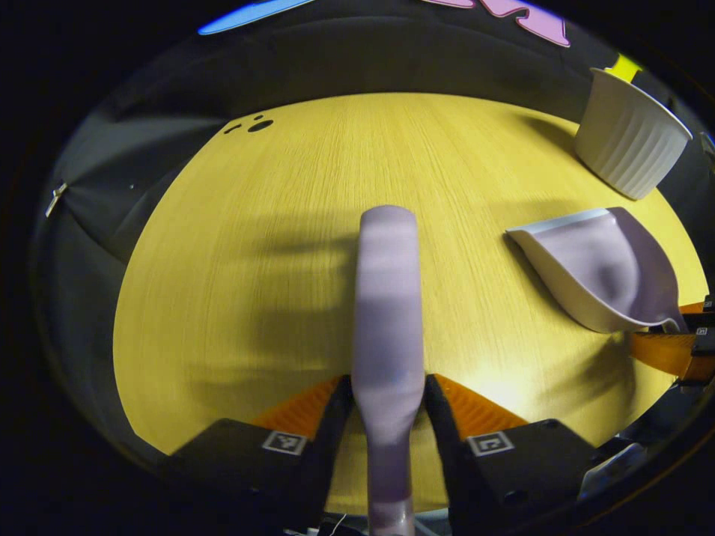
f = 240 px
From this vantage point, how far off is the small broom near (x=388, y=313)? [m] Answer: 0.111 meters
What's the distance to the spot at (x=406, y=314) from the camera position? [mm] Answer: 110 millimeters
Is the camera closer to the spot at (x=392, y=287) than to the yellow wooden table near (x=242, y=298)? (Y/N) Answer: Y
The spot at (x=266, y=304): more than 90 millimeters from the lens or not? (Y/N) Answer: Y
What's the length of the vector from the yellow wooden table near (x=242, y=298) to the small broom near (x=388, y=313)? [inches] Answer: 5.8 inches
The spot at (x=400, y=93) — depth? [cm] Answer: 38.5 centimeters
